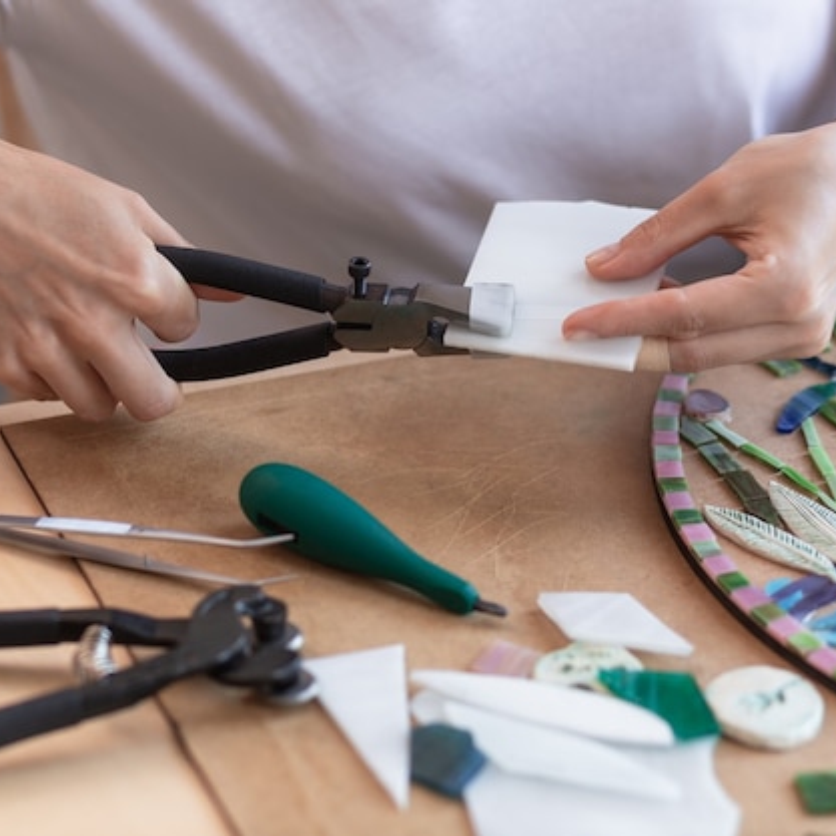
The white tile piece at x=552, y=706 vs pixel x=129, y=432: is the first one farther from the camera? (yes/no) no
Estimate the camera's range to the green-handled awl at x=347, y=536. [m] 0.842
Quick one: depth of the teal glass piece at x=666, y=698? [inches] 31.1
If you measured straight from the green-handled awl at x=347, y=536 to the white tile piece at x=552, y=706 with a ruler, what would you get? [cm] 10.8
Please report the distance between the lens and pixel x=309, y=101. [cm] 106.4
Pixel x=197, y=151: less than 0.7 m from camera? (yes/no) no
